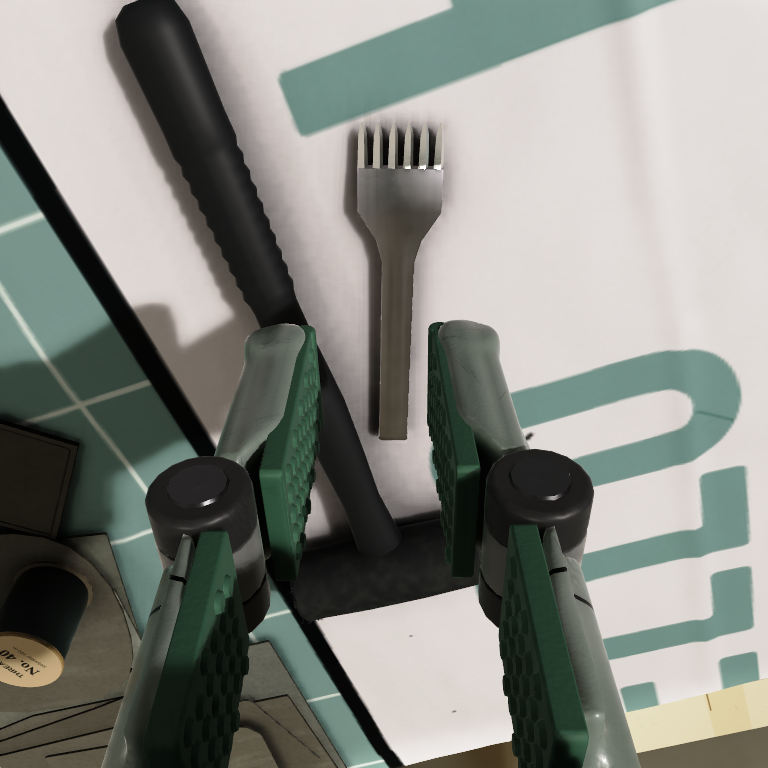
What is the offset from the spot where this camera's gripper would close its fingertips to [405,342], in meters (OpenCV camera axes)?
(0.008, -0.018, 0.074)

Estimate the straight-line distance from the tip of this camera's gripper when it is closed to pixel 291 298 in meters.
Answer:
0.070

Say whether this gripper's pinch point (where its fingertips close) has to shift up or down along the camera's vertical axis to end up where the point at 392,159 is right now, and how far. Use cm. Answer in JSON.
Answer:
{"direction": "up", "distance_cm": 6.3}

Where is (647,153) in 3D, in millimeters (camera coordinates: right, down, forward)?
(67, -59, 185)

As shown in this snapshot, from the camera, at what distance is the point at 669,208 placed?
0.194m

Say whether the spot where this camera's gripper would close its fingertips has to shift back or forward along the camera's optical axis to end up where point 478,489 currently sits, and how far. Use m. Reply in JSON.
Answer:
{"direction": "back", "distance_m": 0.028}

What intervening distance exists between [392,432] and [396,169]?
0.083 meters

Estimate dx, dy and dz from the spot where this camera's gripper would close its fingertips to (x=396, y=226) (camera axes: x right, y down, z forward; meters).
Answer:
(0.005, -0.048, 0.054)

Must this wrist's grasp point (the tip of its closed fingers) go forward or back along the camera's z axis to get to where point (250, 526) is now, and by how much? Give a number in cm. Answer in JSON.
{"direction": "back", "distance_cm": 3.3}

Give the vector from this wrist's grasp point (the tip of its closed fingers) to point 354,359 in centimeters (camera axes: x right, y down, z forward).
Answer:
(-0.7, -1.4, 8.5)

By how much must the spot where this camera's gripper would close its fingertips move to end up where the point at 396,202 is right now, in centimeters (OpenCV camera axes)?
(0.5, -5.3, 5.1)

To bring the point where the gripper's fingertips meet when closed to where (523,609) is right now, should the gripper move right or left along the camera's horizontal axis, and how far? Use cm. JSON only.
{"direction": "right", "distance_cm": 1.9}

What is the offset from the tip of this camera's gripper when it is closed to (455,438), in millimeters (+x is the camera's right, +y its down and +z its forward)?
(13, 2, -25)

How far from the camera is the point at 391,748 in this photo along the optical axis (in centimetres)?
34.2

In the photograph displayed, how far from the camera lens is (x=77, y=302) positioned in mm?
209

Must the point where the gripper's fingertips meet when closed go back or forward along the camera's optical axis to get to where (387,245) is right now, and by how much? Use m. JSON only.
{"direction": "forward", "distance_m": 0.057}

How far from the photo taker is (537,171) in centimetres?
18.9

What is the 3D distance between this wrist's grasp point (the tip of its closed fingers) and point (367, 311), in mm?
80
